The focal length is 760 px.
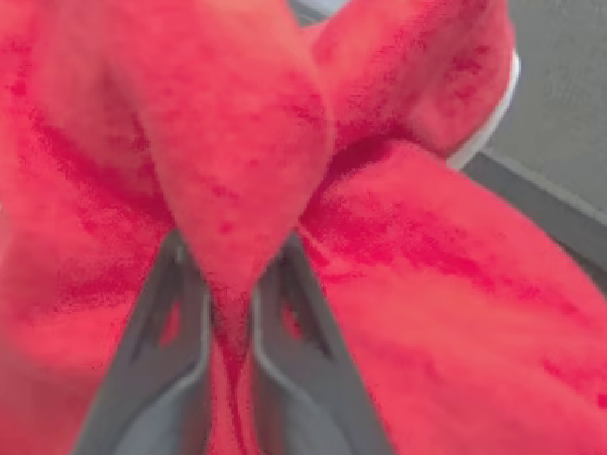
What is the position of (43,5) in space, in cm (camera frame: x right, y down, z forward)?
(-3.5, -3.0, 9.8)

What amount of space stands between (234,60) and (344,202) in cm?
3.2

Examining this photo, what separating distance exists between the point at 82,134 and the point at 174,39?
21mm

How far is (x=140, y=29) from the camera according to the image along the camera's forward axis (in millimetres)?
88

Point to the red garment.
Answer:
[371, 355]

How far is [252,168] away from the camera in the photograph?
0.09 metres

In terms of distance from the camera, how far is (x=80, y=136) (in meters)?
0.10

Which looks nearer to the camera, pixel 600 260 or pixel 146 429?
pixel 146 429

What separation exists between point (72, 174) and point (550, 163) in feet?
1.41

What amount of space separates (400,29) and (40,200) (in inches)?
2.24

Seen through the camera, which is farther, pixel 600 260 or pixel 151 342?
pixel 600 260

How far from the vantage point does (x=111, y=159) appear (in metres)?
0.10

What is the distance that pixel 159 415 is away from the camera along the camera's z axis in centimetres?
7.0

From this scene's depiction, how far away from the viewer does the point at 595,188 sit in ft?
1.55

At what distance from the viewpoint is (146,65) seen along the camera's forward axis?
8.8 cm

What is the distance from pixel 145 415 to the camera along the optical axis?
0.07 metres

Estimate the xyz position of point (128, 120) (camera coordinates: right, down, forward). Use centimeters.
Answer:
(-2.2, -1.4, 9.5)
